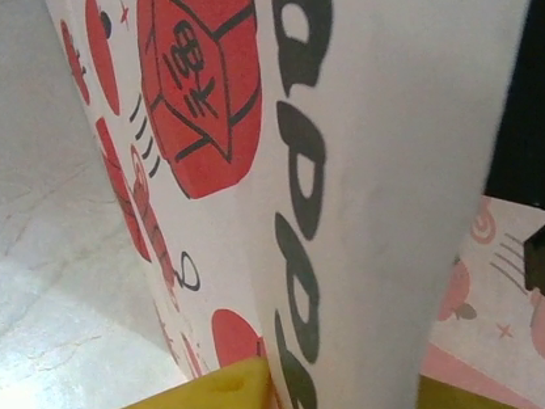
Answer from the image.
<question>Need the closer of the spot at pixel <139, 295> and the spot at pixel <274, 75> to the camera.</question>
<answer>the spot at pixel <274, 75></answer>
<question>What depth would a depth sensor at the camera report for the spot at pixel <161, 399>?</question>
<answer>75 millimetres</answer>
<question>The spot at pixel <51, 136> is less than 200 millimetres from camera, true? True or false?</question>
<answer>false</answer>
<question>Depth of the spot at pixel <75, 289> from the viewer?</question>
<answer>279 millimetres</answer>
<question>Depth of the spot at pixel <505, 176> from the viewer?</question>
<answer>67 millimetres</answer>
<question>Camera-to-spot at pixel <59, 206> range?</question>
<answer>267 millimetres</answer>
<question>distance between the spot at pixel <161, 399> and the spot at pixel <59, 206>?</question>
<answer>214 millimetres</answer>
